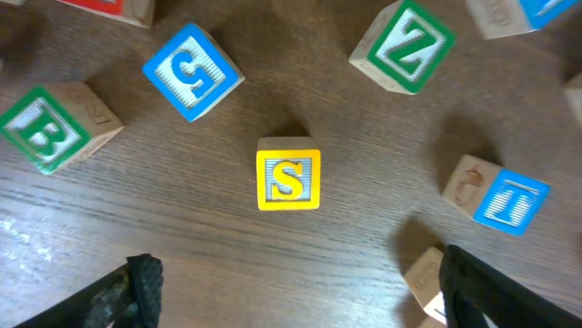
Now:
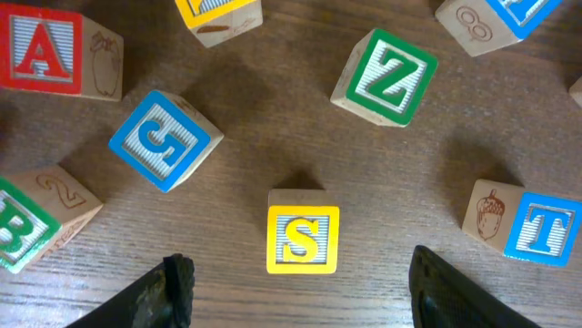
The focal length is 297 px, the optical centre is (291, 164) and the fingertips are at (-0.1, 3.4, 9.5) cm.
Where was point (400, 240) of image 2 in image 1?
[387, 197]
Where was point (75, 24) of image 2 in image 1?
out of view
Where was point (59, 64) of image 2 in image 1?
out of view
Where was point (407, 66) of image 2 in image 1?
[428, 39]
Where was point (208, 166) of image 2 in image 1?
[226, 105]
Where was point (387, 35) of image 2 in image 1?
[416, 6]
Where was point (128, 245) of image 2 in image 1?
[143, 167]
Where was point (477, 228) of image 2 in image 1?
[455, 195]
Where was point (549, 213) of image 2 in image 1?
[519, 190]
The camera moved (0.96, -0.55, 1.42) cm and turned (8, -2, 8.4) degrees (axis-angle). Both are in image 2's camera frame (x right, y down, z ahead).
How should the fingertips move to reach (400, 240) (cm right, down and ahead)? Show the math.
Same point in image 1: (387, 197)
Lens distortion: small
Corrected for the turn = (387, 197) rotated by (-8, 2, -8.4) degrees = (408, 225)
Shift in y = 225 - 240 = -15 px
Pixels from centre = 225 - 164 = 61 px
Depth = (focal length * move down - pixels from centre * move ahead) / shift = (297 * (-0.55) - 61 * 1.42) / (-15) = (-163.35 - 86.62) / (-15) = -249.97 / (-15) = 16.7 cm
Right of the camera = (x - centre x) * depth / focal length = (400 - 291) * 16.7 / 297 = 6.1 cm
Down from the camera = (y - centre y) * depth / focal length = (240 - 164) * 16.7 / 297 = 4.3 cm
Offset = (right, down, depth) - fingertips = (6.1, 4.3, 16.7) - (-0.1, 3.4, 9.5) = (6.2, 0.9, 7.2) cm
Between the fingers? no
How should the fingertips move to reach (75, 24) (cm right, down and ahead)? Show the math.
Same point in image 1: out of view, so can't triangulate
Depth: about 10.8 cm
Right of the camera: about -8.0 cm
Down from the camera: about -5.2 cm
Offset = (right, down, depth) - fingertips = (-8.0, -5.2, 10.8) - (-0.1, 3.4, 9.5) = (-7.9, -8.6, 1.3) cm
Between the fingers? no
